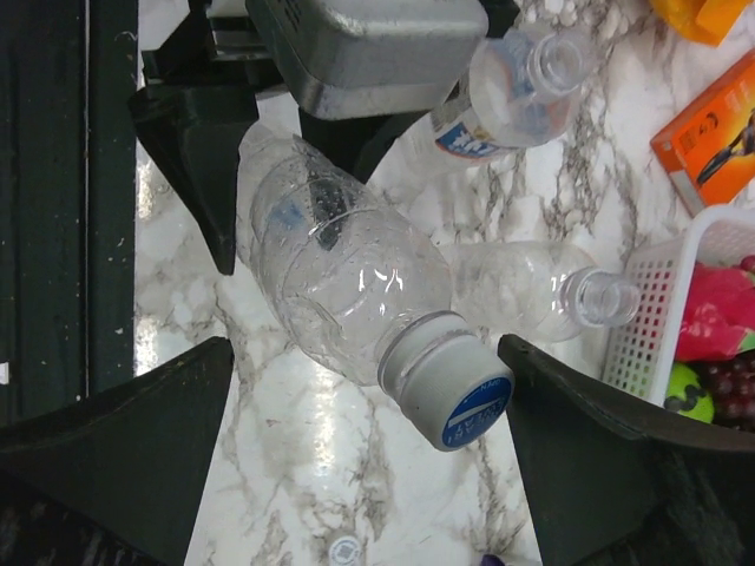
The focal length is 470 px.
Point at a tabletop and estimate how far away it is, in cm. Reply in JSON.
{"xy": [284, 473], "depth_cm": 40.3}
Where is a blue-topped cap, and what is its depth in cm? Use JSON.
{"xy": [454, 395], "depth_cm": 11.0}
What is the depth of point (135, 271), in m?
0.36
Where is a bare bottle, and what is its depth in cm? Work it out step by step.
Pixel: (519, 289)
Endpoints: (542, 242), (542, 341)
Span in the image = 341 - 242 = 99 px
Real span ≈ 5.9 cm
Distance = focal length * real span / span in the image = 470 * 5.9 / 99 = 28.0 cm
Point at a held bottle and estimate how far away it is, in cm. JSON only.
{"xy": [343, 271], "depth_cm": 14.3}
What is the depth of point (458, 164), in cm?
34.4
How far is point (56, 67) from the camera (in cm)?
33.9
